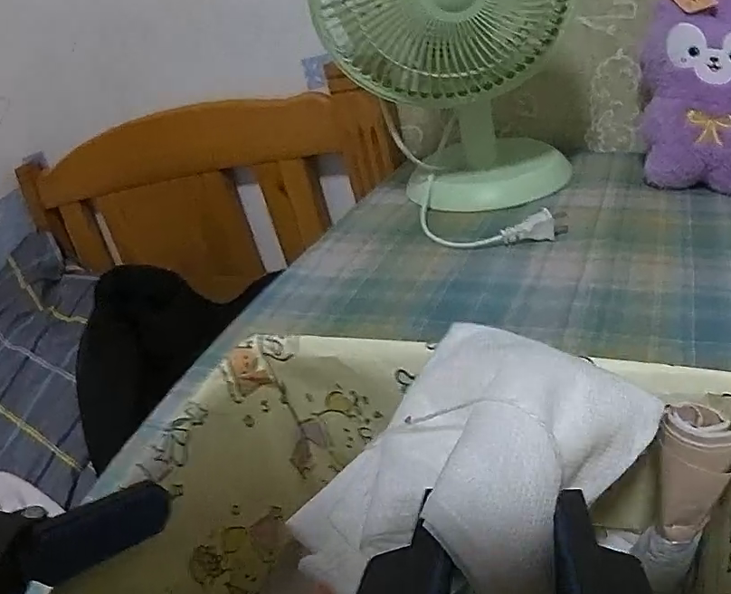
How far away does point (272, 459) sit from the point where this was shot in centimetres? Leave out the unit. 22.8
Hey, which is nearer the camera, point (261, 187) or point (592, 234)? point (592, 234)
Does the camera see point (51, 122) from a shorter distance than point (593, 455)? no
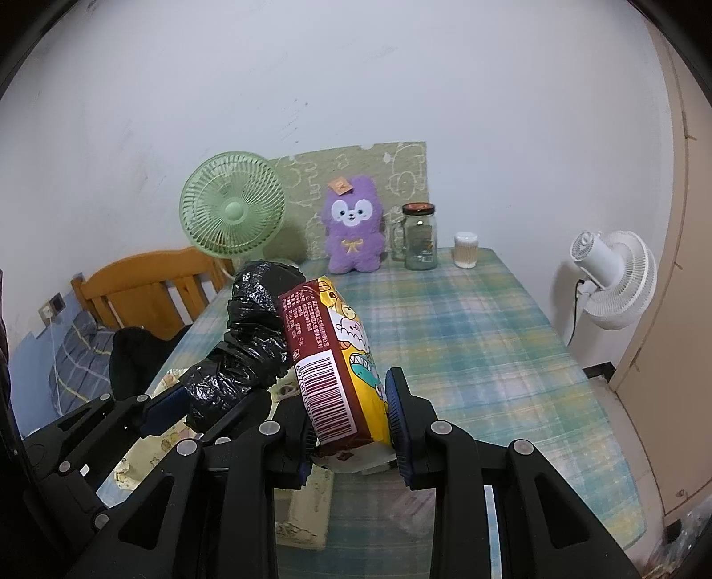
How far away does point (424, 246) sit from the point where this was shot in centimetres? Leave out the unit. 56.4
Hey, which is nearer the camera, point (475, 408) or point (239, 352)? point (239, 352)
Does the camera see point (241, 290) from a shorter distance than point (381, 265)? yes
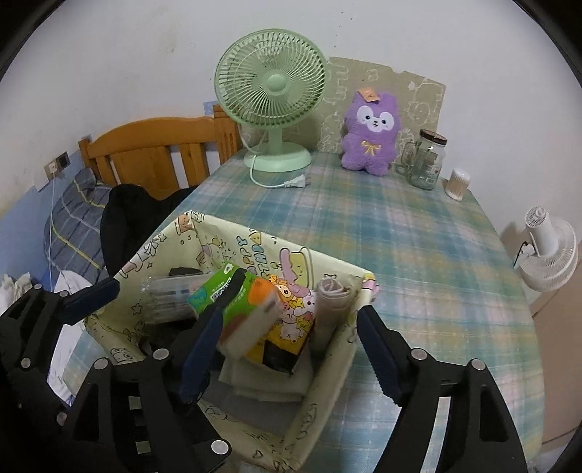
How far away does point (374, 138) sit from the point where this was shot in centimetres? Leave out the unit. 44.5
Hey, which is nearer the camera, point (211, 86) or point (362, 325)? point (362, 325)
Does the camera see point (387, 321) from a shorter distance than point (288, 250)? no
